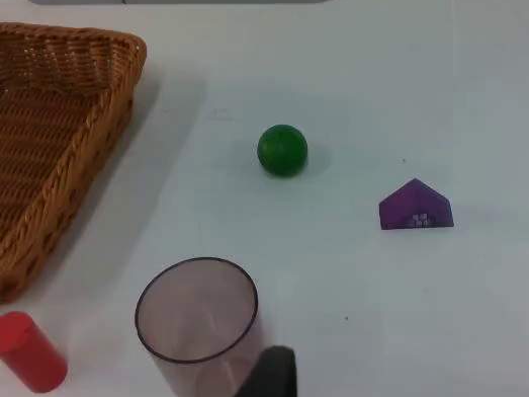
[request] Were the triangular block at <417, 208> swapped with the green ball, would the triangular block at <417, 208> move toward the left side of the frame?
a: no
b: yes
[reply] b
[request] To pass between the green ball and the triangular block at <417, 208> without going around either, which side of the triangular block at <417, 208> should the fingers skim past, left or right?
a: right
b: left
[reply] b
